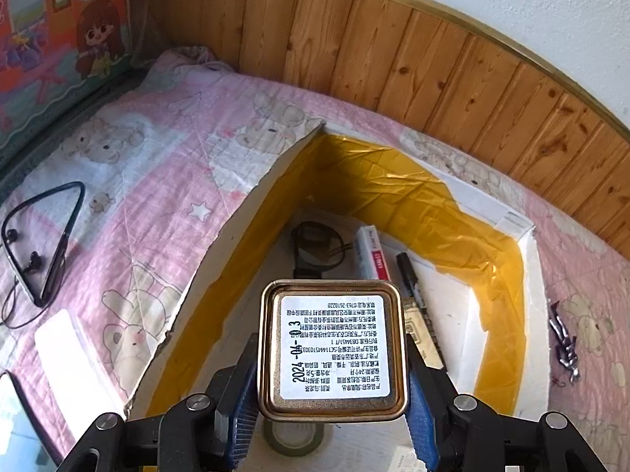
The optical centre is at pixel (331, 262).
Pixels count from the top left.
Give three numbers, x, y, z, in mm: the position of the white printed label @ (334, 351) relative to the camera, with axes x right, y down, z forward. (2, 28, 96)
